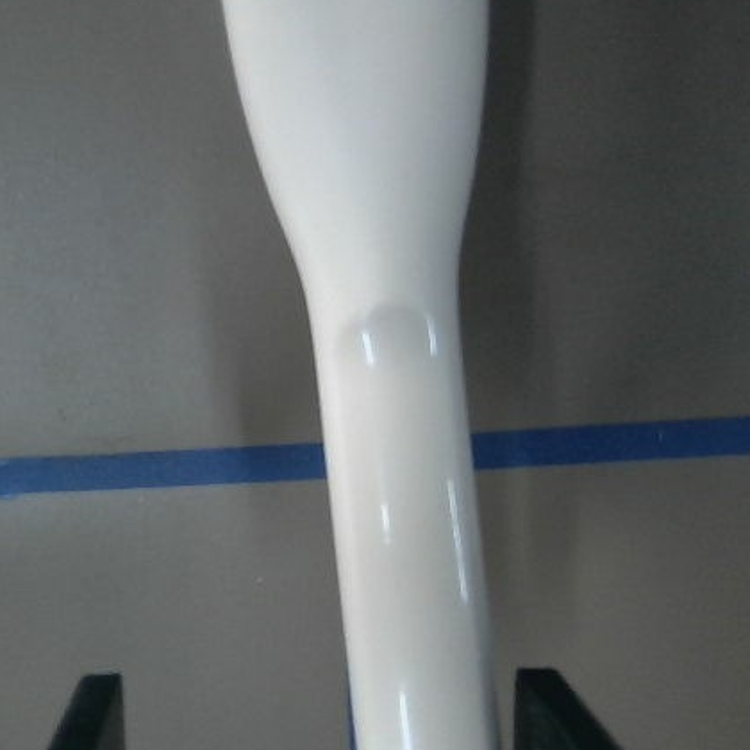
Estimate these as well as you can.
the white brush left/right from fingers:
3 millimeters right.
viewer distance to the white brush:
115 millimeters.
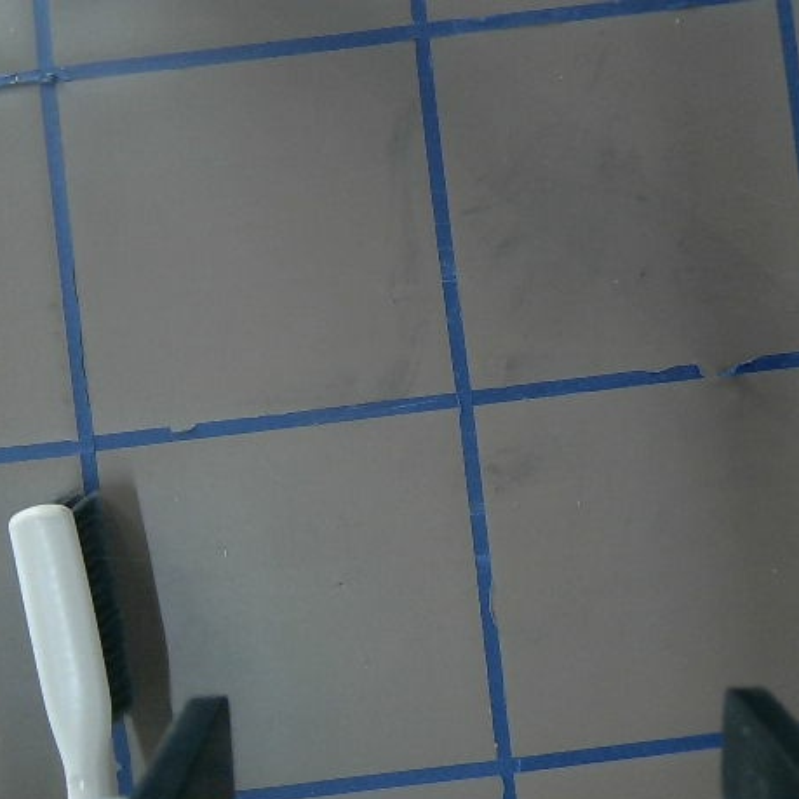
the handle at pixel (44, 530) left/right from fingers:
226 millimeters left.
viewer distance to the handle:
463 millimeters.
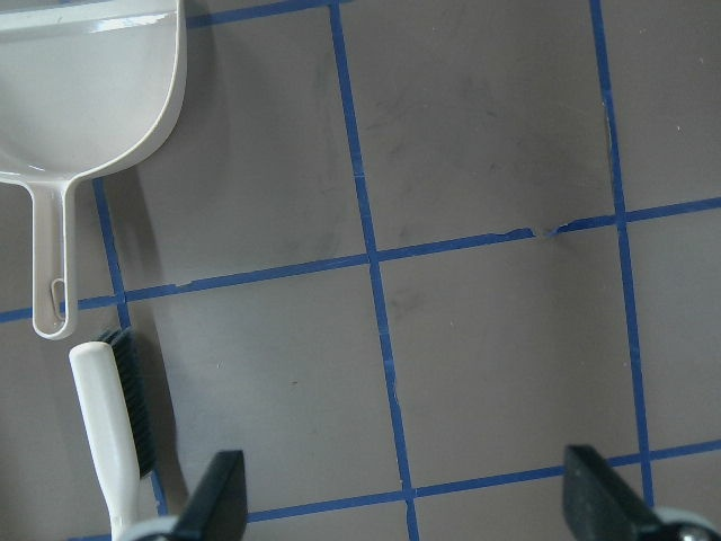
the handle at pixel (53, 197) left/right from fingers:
275 millimeters left.
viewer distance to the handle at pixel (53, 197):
439 millimeters.
